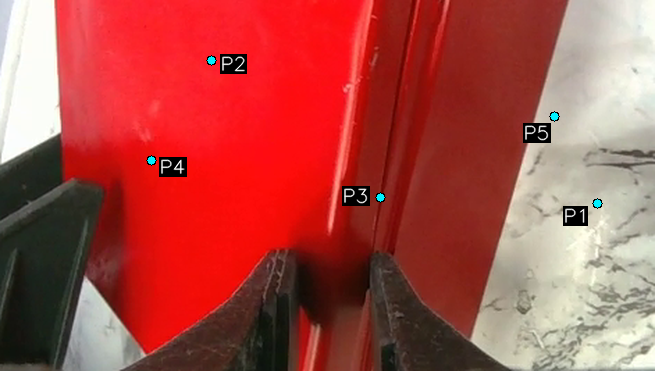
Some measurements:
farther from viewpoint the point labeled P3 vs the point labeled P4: The point labeled P4
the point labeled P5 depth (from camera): 16.8 cm
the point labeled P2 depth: 16.1 cm
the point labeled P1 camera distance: 16.3 cm
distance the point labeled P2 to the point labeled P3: 6.2 cm
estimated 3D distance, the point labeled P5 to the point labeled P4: 12.7 cm
